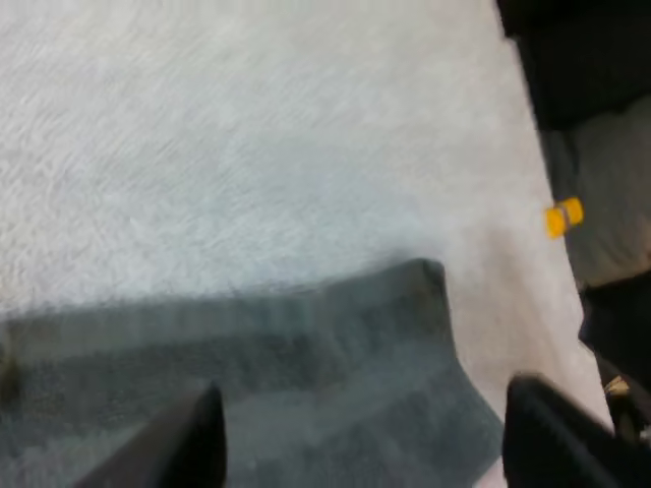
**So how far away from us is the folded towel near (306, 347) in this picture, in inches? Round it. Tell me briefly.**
Somewhere near 12 inches.

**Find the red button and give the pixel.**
I'd need a view that shows the red button, and this one doesn't.

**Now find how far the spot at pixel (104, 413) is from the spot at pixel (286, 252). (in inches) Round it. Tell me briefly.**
roughly 5 inches

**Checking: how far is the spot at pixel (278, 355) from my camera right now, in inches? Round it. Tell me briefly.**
Estimated at 11 inches.

